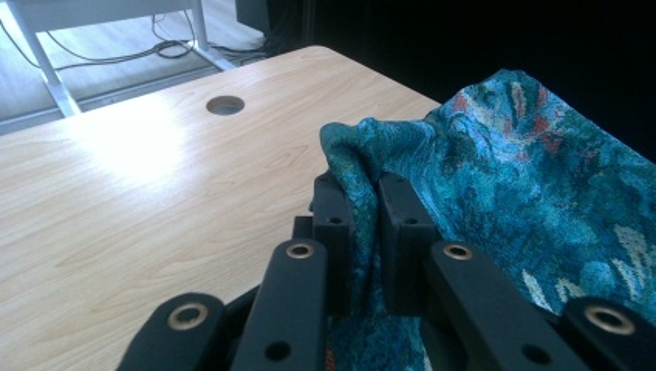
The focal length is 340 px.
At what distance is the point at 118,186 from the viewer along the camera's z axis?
32.3 cm

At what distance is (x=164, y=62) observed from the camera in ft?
6.035

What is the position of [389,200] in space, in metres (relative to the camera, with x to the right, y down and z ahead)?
(0.017, 0.004, 0.091)

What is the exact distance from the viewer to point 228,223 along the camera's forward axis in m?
0.301

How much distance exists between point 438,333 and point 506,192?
0.351ft

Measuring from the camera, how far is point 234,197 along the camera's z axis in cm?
32.5

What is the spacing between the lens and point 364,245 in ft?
0.303

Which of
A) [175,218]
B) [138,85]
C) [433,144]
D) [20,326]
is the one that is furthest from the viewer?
[138,85]

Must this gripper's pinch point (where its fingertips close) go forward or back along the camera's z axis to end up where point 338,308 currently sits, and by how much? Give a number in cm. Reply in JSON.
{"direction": "back", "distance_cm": 3.1}

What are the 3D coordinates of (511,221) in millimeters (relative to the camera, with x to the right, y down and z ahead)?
(81, 16, 145)

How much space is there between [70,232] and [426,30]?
1.241 m

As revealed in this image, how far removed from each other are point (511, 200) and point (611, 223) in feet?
0.124

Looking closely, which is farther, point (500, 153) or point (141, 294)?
point (141, 294)

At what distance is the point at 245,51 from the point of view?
2.000m

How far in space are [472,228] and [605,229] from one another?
2.01 inches

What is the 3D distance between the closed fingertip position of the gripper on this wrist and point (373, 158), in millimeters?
17

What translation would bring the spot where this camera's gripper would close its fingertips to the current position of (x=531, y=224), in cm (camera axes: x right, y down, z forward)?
(7.7, 1.1, 3.0)

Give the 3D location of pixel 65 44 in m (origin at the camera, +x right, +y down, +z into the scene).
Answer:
(-1.482, -0.802, 1.890)

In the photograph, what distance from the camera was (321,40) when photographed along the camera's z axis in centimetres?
153.6

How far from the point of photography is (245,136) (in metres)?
0.395

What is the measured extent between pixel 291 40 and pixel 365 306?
1.880m

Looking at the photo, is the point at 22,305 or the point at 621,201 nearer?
the point at 621,201

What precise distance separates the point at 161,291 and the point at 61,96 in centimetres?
166.1

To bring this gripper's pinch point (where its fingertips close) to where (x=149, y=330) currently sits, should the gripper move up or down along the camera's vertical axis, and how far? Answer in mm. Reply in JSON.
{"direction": "down", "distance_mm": 16}

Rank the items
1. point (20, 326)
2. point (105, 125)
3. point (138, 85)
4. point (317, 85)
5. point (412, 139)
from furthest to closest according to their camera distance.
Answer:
point (138, 85), point (317, 85), point (105, 125), point (20, 326), point (412, 139)

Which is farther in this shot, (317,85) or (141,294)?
(317,85)

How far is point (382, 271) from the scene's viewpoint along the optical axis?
8.9 cm
